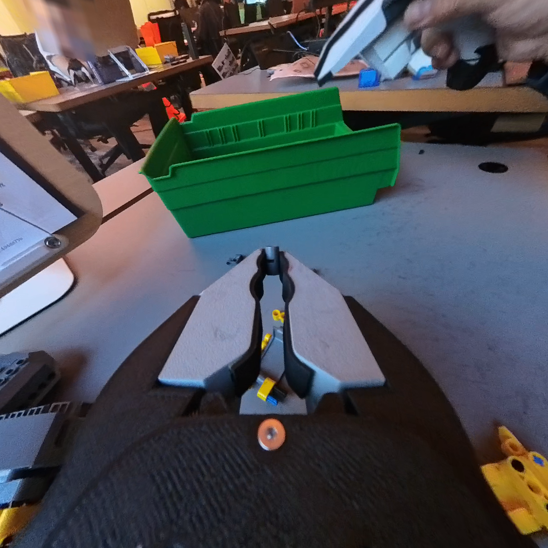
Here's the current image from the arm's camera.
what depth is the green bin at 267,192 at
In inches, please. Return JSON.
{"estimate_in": 11.2}
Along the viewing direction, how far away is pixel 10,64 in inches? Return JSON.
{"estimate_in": 69.4}
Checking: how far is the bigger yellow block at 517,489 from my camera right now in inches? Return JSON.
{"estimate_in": 4.5}
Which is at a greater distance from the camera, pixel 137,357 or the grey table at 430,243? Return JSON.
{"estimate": "grey table at 430,243"}
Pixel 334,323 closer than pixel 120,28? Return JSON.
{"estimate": true}
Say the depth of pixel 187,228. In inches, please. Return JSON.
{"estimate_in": 12.2}
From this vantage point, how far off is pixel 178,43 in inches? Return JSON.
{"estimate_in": 130.9}
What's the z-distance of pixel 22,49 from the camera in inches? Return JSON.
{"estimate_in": 67.8}
